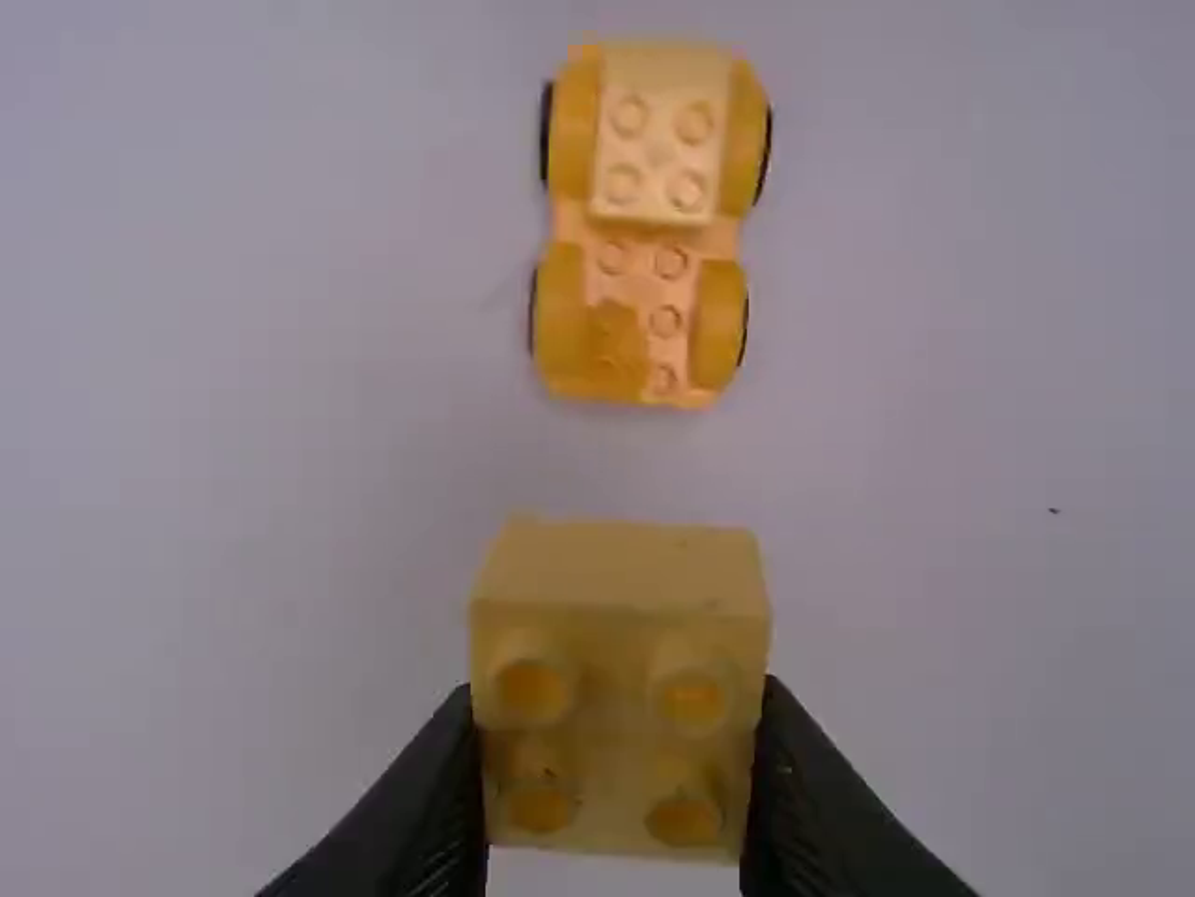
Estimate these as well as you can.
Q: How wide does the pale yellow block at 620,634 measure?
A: About 32mm.
